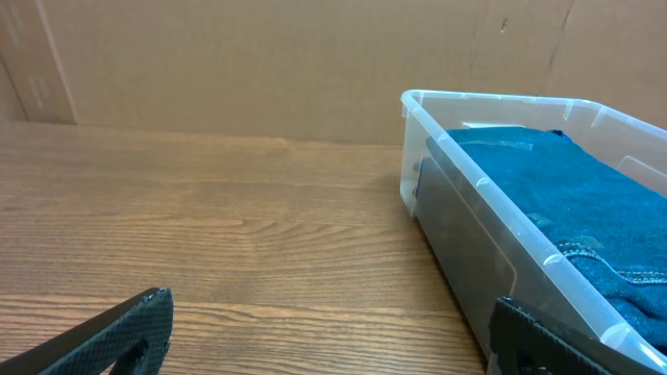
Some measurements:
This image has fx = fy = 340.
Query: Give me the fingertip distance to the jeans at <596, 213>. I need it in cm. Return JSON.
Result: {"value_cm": 25.4}
